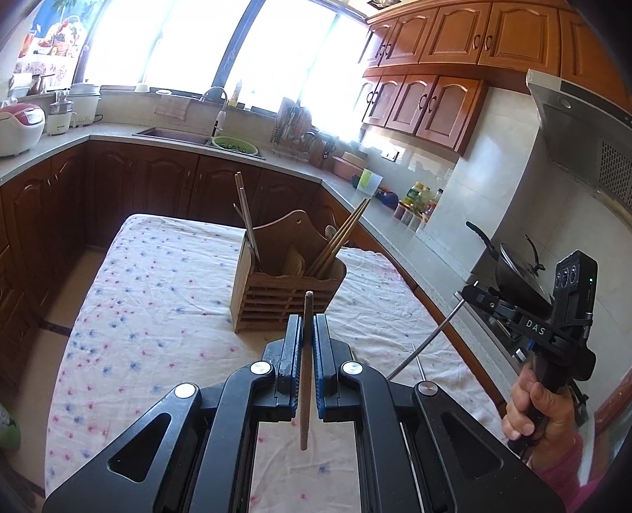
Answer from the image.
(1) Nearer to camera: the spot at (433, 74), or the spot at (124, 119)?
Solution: spot at (433, 74)
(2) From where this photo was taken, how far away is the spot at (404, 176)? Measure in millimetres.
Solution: 1547
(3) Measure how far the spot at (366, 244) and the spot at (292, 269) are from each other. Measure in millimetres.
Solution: 671
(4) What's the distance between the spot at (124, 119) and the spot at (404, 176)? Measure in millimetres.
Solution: 2074
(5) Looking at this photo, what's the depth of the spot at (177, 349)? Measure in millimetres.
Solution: 274
